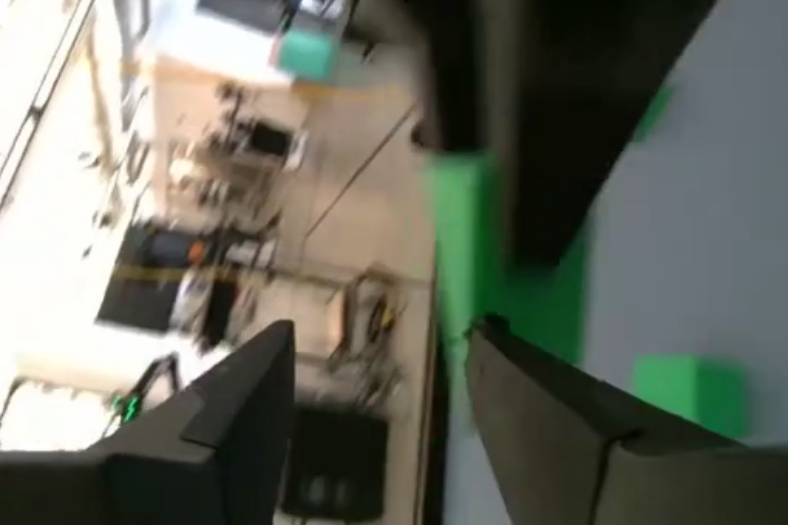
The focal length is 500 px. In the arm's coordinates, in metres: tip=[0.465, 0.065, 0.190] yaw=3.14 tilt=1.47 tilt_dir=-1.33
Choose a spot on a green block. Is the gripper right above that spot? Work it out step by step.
Green block: at (462, 233)
Where the gripper would land: right of the image
Error right in the image ≈ 0.026 m, ignoring height (the point only appears left of the landing spot because of the viewpoint)
Error up in the image ≈ 0.009 m
Image right, in the arm's axes = (cos(yaw), sin(yaw)) = (cos(3.14), sin(3.14)) = (-1.000, 0.002)
Image up, in the arm's axes = (-sin(yaw), cos(yaw)) = (-0.002, -1.000)
Move = error right × image right + error up × image up = 0.026 × (-1.000, 0.002) + 0.009 × (-0.002, -1.000) = (-0.026, -0.009) m
Goal = tip + move = (0.465, 0.065) + (-0.026, -0.009) = (0.439, 0.056) m
Distance to move = √((-0.026)² + (-0.009)²) = 0.028 m
Lined up (within 0.02 m)? 0.028 ≥ 0.02, so no
